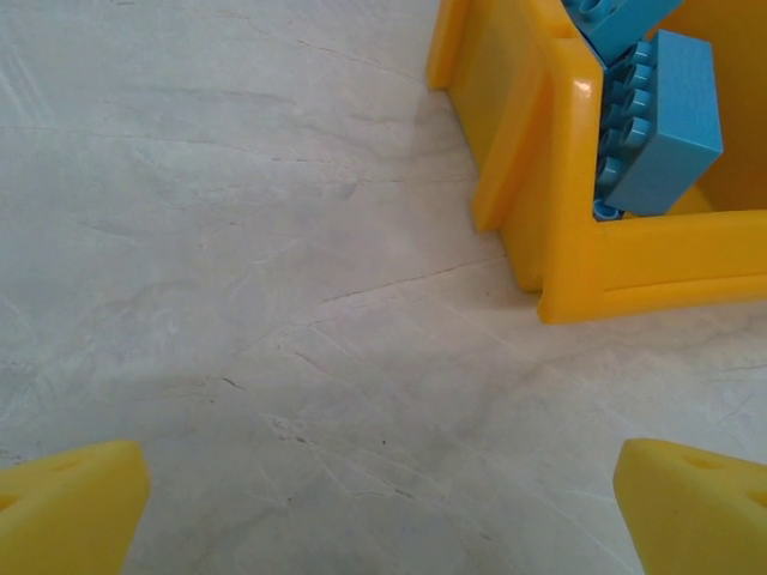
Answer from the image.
distance, fingertips to the orange bin at (520, 74): 11.4 cm
